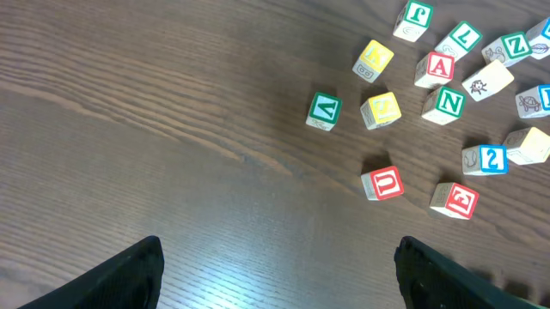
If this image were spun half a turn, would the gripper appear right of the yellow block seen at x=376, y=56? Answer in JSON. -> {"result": "yes"}
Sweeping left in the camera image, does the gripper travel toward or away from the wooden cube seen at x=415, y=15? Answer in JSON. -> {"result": "away from"}
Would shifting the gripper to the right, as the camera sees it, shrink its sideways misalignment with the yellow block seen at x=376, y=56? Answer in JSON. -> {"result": "yes"}
